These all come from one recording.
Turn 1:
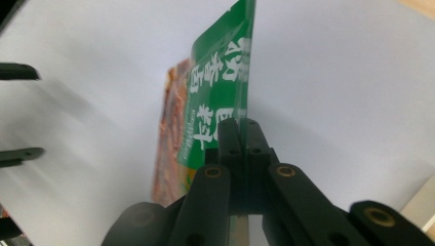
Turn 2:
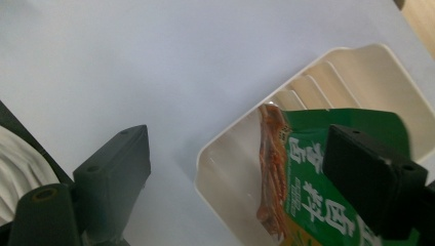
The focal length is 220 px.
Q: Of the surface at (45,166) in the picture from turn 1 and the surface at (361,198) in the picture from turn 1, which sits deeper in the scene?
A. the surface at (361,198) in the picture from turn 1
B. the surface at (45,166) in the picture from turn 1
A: B
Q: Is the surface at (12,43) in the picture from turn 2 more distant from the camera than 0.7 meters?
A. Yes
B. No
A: B
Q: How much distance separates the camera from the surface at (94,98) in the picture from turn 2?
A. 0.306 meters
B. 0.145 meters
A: A
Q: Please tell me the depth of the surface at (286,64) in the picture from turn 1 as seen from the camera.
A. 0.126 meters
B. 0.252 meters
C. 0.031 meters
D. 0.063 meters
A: B
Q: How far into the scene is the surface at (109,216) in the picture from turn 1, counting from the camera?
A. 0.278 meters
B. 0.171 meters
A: A
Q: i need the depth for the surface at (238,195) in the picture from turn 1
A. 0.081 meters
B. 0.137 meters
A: A
